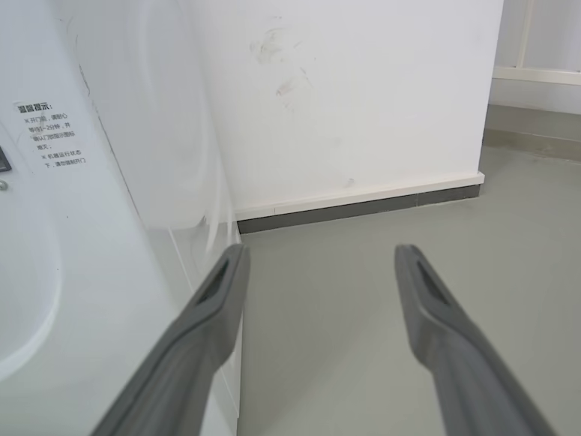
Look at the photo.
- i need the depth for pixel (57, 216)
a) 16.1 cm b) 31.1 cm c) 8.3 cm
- b
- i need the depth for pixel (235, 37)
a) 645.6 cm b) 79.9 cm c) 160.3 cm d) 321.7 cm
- b
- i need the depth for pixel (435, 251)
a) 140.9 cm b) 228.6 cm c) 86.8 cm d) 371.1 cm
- c
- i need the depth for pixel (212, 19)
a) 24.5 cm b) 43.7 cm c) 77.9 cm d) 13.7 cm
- c
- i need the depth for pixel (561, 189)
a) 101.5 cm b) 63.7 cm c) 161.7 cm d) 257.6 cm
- a
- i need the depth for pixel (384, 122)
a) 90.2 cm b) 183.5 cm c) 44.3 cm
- a
